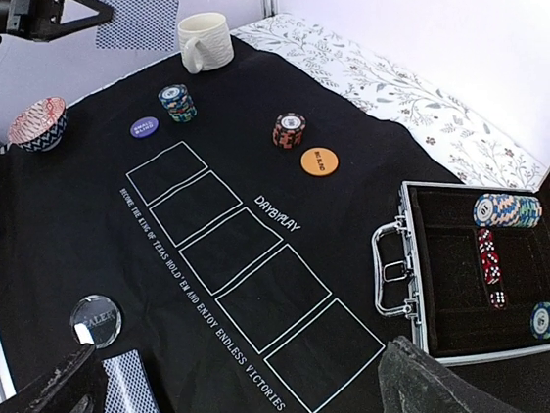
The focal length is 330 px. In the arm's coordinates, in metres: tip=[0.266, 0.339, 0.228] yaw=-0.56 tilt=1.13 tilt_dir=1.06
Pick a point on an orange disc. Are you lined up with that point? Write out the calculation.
Orange disc: at (320, 160)
Going straight down, the gripper lands at: (269, 403)
Offset right in the picture: about 0.084 m
Offset up in the picture: about 0.280 m
Picture right, in the arm's axes = (cos(yaw), sin(yaw)) = (cos(-0.56), sin(-0.56)) = (0.847, -0.531)
Picture up, in the arm's axes = (-sin(yaw), cos(yaw)) = (0.531, 0.847)
Move = offset right * picture right + offset up * picture up = 0.084 * (0.847, -0.531) + 0.280 * (0.531, 0.847) = (0.220, 0.193) m
Goal = tip + move = (0.266, 0.339) + (0.220, 0.193) = (0.486, 0.532) m
Distance to move = sqrt(0.220^2 + 0.193^2) = 0.293 m
Lined up (within 0.02 m)? 0.293 >= 0.02, so no
